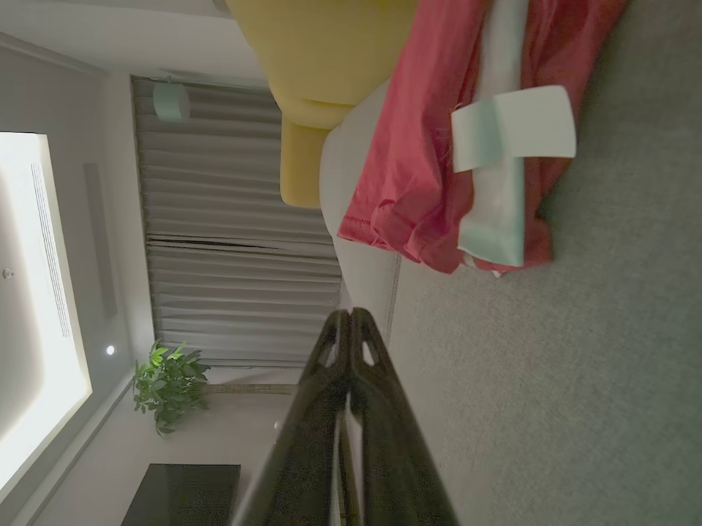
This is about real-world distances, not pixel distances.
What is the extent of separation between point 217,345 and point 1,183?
2.417 meters

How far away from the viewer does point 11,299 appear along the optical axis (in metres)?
2.492

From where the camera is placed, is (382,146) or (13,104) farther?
(13,104)

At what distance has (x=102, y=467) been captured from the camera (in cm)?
267.1

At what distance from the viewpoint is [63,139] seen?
280.2cm

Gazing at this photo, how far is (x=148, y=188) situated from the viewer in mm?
3555

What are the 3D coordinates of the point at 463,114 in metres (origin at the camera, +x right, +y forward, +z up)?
(0.047, 0.157, 0.062)

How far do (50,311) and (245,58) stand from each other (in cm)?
255.9

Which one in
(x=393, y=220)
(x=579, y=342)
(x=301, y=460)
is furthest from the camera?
(x=393, y=220)

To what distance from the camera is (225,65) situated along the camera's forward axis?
2.537 meters

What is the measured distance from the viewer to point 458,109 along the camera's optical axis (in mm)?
166

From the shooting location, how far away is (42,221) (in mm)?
2721

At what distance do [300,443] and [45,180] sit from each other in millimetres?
3483

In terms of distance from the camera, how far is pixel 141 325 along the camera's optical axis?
12.675ft

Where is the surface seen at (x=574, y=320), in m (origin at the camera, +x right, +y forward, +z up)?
(0.093, 0.148, -0.024)

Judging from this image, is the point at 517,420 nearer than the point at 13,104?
Yes

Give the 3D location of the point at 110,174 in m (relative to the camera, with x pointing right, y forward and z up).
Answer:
(-2.294, 3.426, 0.845)

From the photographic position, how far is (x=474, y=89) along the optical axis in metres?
0.169

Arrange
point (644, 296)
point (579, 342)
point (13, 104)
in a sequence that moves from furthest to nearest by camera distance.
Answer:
point (13, 104)
point (579, 342)
point (644, 296)

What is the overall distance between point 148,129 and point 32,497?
3.168 m

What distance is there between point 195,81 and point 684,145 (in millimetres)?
3907

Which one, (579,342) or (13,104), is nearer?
(579,342)

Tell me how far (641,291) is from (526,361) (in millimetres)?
65
